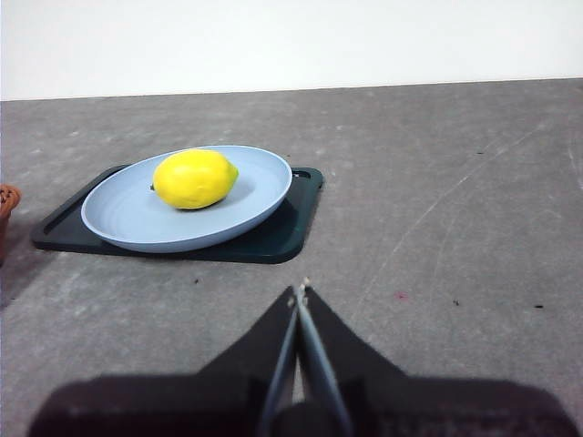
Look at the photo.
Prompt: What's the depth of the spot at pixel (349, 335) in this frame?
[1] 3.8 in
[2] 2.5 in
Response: 1

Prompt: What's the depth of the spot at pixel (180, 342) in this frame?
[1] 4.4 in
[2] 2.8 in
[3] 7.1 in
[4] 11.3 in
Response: 4

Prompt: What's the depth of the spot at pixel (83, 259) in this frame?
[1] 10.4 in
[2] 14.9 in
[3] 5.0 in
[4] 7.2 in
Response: 2

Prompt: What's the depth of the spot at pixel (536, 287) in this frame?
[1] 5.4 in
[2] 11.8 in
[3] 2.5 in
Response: 2

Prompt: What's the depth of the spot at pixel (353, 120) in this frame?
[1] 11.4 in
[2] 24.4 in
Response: 2

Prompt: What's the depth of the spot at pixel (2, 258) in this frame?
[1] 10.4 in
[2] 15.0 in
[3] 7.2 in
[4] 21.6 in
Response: 2

